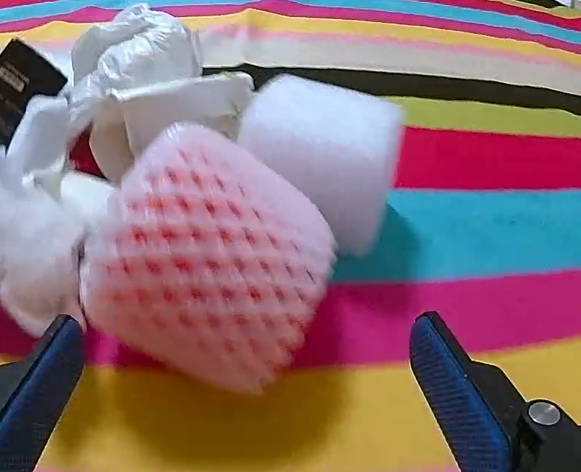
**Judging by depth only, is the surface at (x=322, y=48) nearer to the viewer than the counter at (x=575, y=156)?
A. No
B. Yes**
A. No

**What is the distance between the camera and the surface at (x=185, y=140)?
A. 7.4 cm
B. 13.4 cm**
B. 13.4 cm

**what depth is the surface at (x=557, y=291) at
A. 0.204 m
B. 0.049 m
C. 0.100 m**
A. 0.204 m

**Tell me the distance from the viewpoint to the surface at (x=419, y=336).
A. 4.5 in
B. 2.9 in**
A. 4.5 in

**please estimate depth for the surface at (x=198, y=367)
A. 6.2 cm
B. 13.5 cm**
B. 13.5 cm

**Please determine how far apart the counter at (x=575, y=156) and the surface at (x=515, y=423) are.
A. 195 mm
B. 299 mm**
B. 299 mm

